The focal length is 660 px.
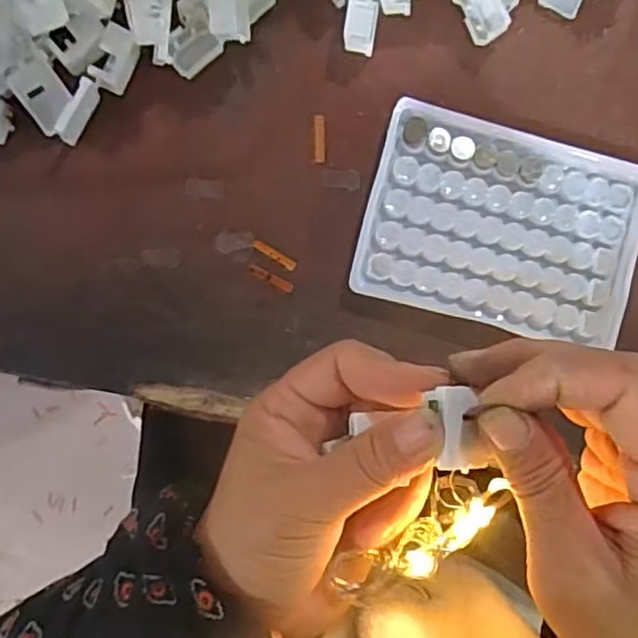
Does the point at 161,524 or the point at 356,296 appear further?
the point at 356,296

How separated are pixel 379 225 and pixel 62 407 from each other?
0.858 metres

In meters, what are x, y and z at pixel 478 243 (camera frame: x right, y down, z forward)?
(0.077, -0.036, 0.320)

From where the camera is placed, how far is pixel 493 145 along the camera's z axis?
323mm

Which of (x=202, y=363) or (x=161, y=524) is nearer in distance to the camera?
(x=161, y=524)

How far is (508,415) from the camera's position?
0.196 m

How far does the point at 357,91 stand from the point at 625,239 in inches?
5.84

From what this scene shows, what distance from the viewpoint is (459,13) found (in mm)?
329

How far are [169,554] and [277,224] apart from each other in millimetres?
162

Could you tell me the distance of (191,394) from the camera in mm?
314

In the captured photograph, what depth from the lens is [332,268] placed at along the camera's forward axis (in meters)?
0.320

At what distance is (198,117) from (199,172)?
0.026 m

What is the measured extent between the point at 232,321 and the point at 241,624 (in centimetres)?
14.2

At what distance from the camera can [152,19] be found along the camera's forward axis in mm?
304

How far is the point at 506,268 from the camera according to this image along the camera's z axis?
12.52 inches

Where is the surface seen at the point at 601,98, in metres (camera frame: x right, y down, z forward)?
(0.140, -0.108, 0.330)

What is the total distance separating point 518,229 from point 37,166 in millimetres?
226

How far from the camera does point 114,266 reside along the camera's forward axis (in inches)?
12.54

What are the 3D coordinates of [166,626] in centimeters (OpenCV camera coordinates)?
(-5.2, 10.6, 22.2)

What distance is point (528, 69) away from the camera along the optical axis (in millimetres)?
332

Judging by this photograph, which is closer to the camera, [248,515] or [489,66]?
[248,515]
